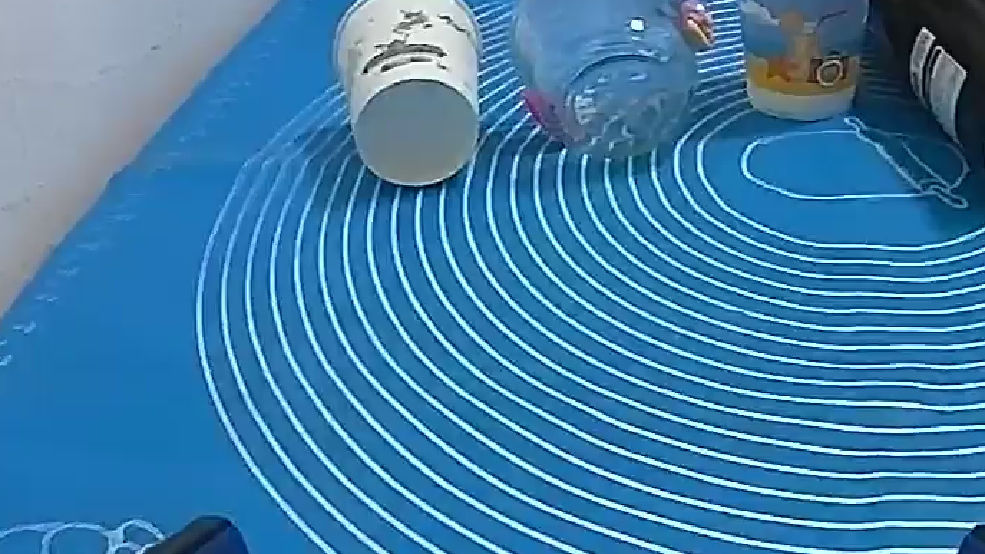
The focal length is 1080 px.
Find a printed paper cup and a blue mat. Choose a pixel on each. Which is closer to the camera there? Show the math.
Printed paper cup: pixel (802, 12), depth: about 43.9 cm
Blue mat: pixel (749, 431), depth: about 31.1 cm
Compare the depths: 31.1 < 43.9
Answer: blue mat
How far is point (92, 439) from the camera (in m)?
0.32
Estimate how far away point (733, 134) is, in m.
0.47
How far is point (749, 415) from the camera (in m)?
0.32
